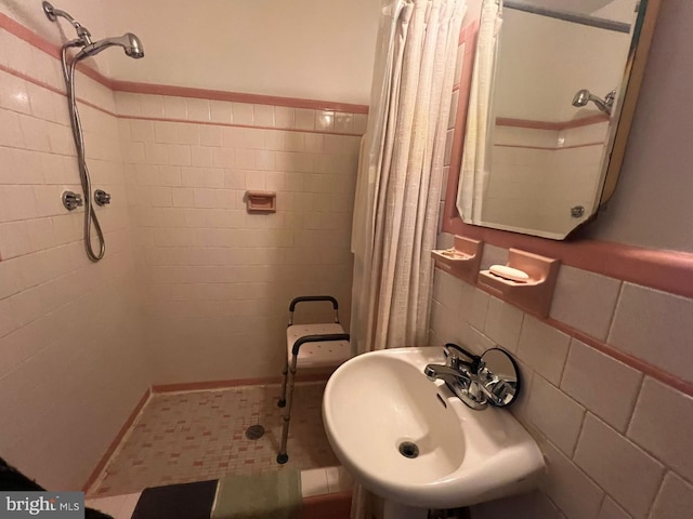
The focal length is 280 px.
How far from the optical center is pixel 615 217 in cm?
47

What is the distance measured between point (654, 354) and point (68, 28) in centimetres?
203

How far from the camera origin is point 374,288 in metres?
1.04

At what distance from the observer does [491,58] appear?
0.78 metres

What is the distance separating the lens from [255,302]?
5.76 ft

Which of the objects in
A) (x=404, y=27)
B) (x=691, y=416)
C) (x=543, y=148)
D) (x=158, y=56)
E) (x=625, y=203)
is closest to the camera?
(x=691, y=416)

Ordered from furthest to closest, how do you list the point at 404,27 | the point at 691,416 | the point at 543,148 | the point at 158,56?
1. the point at 158,56
2. the point at 404,27
3. the point at 543,148
4. the point at 691,416

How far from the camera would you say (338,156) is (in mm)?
1622

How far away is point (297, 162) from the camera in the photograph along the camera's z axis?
1586 millimetres

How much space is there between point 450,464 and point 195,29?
2.09 metres

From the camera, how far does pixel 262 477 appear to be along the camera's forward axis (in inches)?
46.1

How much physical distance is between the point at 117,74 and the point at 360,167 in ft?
4.25

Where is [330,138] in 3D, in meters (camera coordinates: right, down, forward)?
(-0.09, -0.69, 1.59)

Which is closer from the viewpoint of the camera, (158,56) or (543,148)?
(543,148)

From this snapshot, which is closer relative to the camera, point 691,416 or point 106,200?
point 691,416

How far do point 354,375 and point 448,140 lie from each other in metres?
0.82

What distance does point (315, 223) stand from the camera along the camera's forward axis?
1.69 metres

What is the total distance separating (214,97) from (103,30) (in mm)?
566

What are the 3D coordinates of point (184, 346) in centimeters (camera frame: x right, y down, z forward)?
(-102, 55, 176)

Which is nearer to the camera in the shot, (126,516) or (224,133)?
(126,516)

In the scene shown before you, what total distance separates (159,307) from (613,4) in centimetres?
210

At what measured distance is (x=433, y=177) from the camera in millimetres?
934

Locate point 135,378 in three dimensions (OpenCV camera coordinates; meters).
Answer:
(-1.21, 0.69, 1.61)
